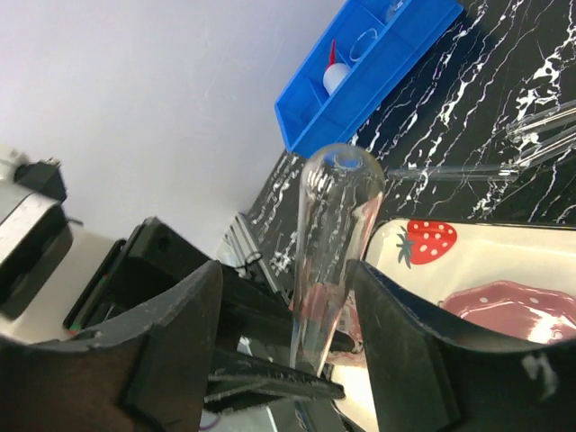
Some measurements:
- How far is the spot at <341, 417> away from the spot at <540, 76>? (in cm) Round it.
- About 47 cm apart.
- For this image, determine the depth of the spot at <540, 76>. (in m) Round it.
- It's roughly 0.39 m from the lens.
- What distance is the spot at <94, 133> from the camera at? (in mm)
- Roughly 751 mm from the viewpoint.
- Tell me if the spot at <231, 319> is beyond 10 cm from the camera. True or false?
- True
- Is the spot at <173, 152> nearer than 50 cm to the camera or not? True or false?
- False
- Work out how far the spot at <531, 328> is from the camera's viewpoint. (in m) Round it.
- Estimated at 0.30 m.
